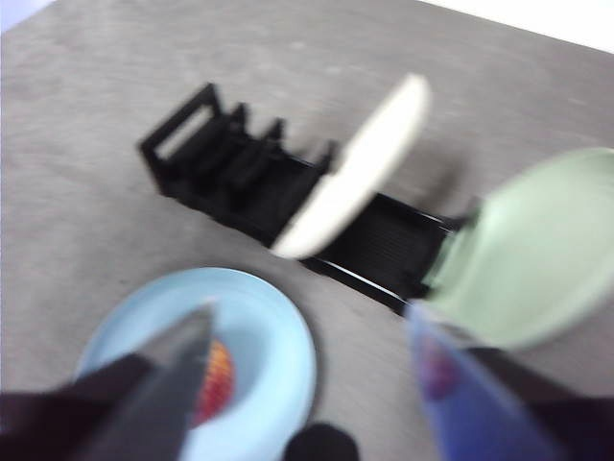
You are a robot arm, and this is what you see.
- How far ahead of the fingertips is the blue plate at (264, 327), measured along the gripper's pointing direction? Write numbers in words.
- Twenty-three centimetres
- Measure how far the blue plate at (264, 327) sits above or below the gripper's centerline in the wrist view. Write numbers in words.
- Down sixteen centimetres
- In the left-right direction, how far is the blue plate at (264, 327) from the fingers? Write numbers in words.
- Left five centimetres
